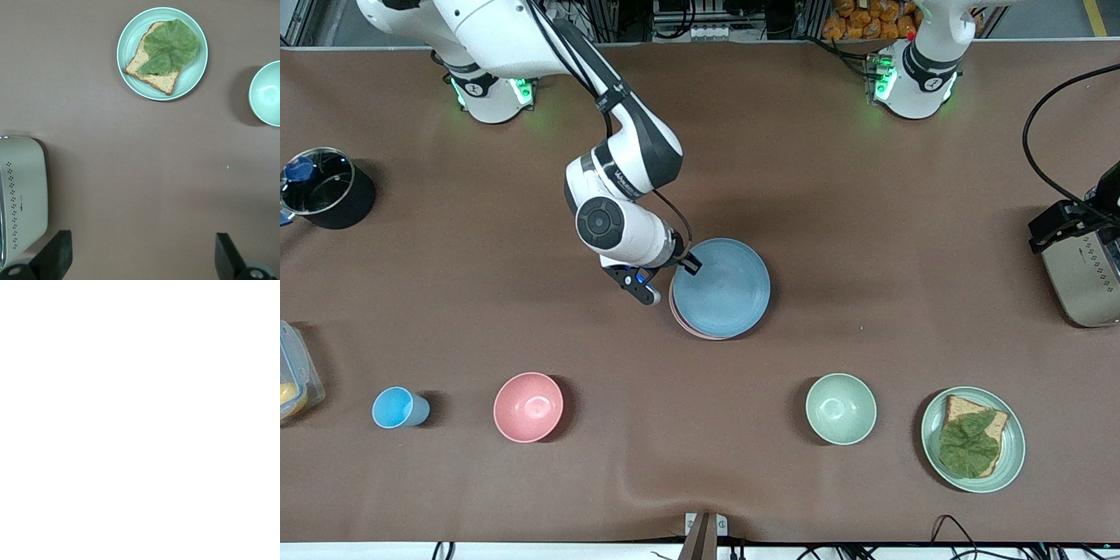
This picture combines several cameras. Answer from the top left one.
Would the toaster @ 0,201 remain out ahead of the end effector after it moves 0.44 m forward? (yes/no) -> No
In order to align with the toaster @ 0,201, should the arm translate left or right? -> Left
